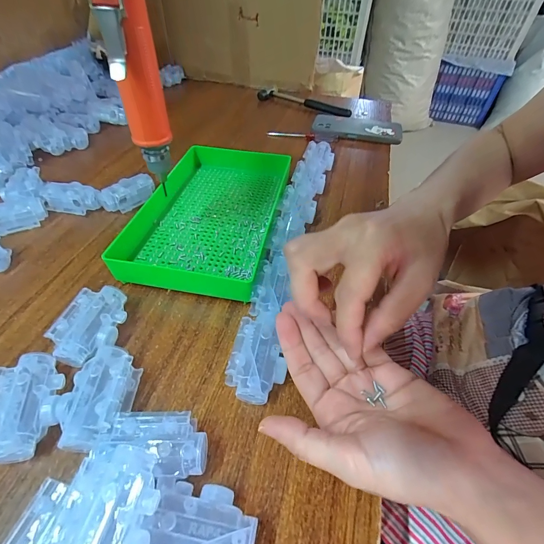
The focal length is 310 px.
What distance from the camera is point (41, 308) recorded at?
0.297 m

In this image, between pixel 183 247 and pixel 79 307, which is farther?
pixel 183 247

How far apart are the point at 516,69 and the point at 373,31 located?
0.910 meters

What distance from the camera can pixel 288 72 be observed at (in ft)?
2.539

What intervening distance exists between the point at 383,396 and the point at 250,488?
4.22 inches

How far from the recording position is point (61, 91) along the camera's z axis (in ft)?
1.753

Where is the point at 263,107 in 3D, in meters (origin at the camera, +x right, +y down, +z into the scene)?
(-0.018, -0.352, 0.663)

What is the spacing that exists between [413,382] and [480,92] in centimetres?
236.4

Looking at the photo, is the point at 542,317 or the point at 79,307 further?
the point at 542,317

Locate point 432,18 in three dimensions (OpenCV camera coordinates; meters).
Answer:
(0.794, -1.251, 1.531)

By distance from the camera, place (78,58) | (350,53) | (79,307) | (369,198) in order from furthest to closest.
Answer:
(350,53) > (78,58) > (369,198) > (79,307)

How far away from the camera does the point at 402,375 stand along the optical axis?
0.212m

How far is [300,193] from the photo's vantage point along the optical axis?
0.397 m

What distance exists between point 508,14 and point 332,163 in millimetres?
1997

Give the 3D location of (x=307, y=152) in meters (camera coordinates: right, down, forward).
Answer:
(0.054, -0.180, 0.467)

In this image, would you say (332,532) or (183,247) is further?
(183,247)

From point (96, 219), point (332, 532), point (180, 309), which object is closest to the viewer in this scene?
point (332, 532)

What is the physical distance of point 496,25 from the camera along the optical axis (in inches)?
65.26

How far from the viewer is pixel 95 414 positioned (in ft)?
0.686

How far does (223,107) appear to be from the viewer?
2.187 ft

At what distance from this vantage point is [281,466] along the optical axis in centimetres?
21.5

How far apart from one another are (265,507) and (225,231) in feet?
0.860

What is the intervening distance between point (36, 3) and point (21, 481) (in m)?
0.781
